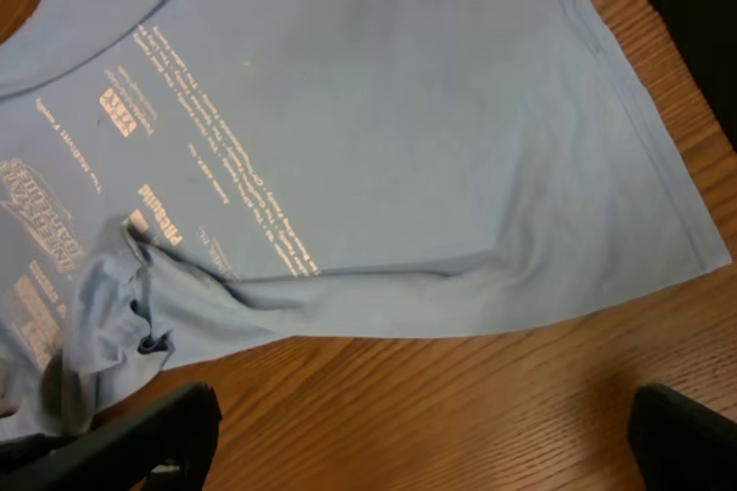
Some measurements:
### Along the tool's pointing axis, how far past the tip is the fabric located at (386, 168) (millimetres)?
225 millimetres or so.

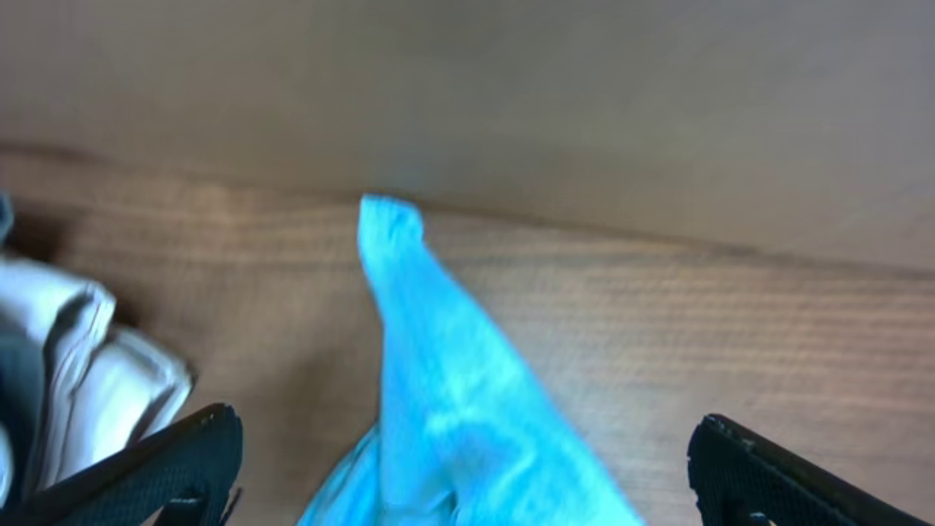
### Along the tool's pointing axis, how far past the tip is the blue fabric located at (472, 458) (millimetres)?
86 millimetres or so.

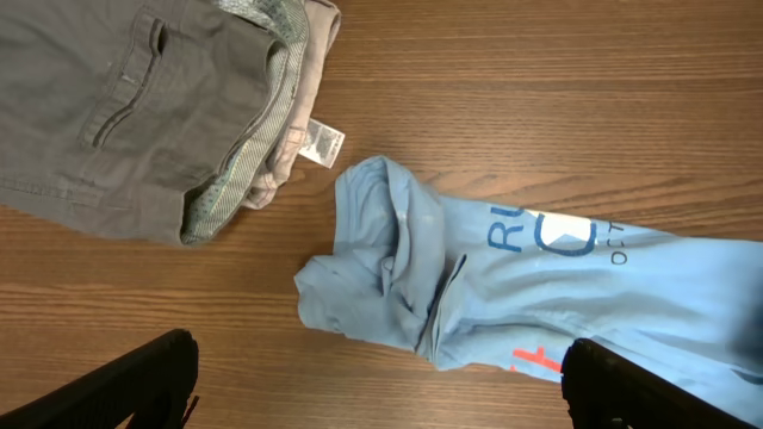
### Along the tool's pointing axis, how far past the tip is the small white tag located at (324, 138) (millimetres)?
301 millimetres or so.

